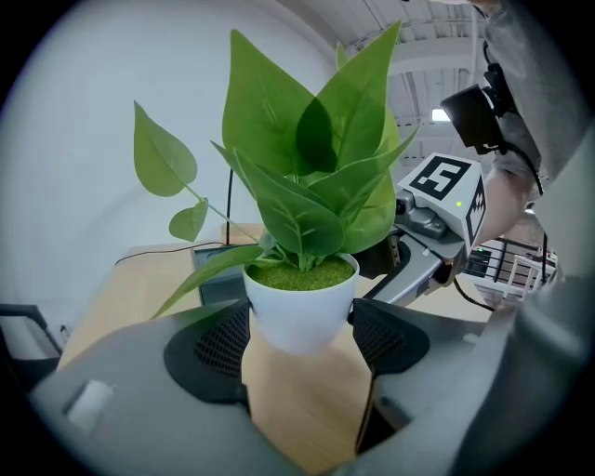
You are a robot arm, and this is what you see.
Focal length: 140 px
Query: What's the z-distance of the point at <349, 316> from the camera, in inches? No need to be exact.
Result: It's roughly 3 inches from the lens.
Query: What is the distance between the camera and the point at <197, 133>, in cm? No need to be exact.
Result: The camera is 46 centimetres from the point at <197, 133>.
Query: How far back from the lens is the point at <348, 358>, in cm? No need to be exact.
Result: About 14 centimetres.
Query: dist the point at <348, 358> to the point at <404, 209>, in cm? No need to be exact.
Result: Straight line: 19 centimetres.
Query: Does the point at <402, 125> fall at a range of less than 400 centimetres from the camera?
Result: Yes.
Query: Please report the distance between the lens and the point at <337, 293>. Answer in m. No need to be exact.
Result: It's about 0.07 metres away.
